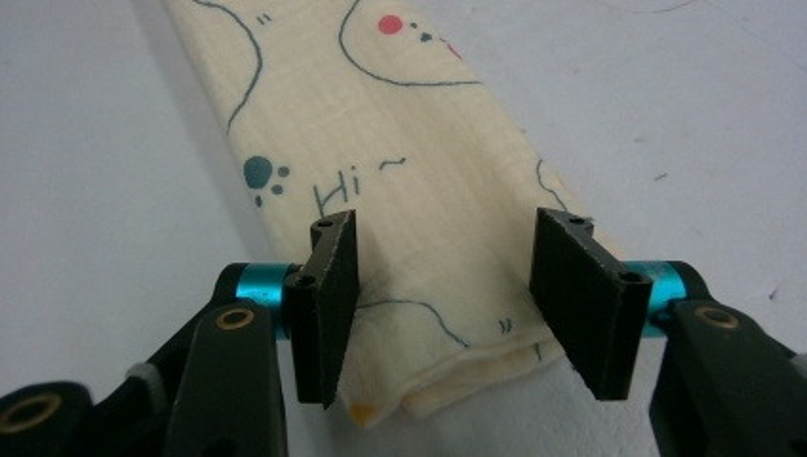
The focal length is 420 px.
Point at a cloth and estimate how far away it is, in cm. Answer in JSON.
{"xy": [372, 130], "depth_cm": 12.6}
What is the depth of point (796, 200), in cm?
11.9
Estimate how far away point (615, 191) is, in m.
0.123
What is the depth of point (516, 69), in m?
0.148
